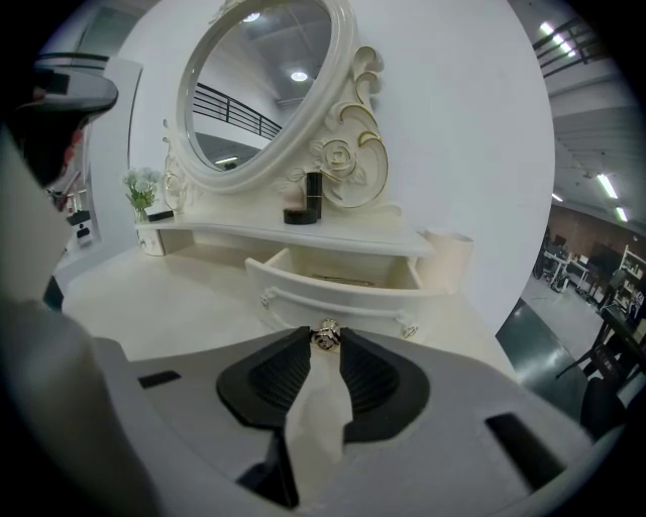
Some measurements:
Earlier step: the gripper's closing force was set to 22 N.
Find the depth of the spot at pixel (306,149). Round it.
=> 24 cm.
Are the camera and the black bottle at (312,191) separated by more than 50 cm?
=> No.
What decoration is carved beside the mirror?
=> There is a carved flower with curling scrolls, edged with gold-coloured lines.
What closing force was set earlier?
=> The closing force was set to 22 N.
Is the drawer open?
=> Yes, it's open.
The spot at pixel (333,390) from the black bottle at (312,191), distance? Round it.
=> 25 cm.
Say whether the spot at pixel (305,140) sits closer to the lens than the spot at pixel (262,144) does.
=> Yes.
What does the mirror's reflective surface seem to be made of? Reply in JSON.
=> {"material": "glass"}
